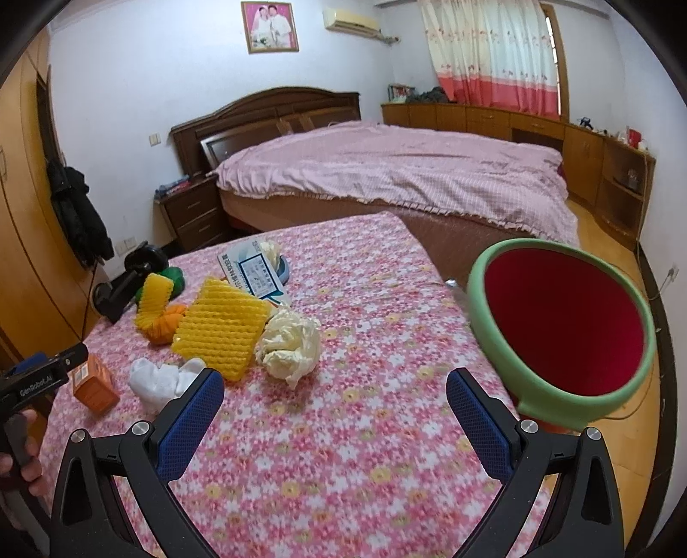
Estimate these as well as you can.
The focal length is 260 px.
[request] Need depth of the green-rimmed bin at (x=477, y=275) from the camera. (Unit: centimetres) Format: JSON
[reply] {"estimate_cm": 24.5}
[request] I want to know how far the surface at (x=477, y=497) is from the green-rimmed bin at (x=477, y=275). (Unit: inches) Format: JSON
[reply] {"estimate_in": 8.1}
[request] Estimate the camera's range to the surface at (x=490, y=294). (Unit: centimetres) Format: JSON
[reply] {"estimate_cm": 29.0}
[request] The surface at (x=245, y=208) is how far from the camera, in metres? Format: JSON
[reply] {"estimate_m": 1.462}
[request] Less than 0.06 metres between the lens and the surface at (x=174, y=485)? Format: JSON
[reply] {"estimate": false}
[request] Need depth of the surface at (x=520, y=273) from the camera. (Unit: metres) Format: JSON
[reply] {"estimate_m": 0.298}
